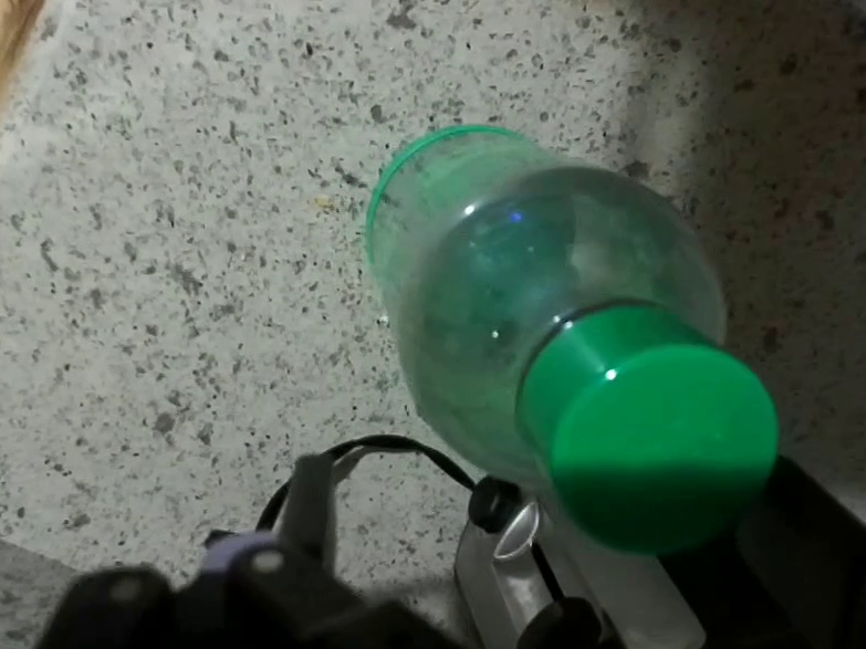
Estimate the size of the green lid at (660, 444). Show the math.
Actual size ≈ 4.7 cm
Opposite edges: (545, 343), (739, 513)
Size in pixels = √((739 - 545)² + (513 - 343)²) = 258 px
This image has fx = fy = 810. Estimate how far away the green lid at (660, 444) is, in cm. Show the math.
Distance from the camera = focal length × actual size / size in pixels = 810 × 4.7 / 258 = 14.8 cm
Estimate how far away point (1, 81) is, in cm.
114.0
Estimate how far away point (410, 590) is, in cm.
46.0
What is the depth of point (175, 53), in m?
0.339
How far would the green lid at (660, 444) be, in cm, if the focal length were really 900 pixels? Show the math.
Distance from the camera = focal length × actual size / size in pixels = 900 × 4.7 / 258 = 16.4 cm
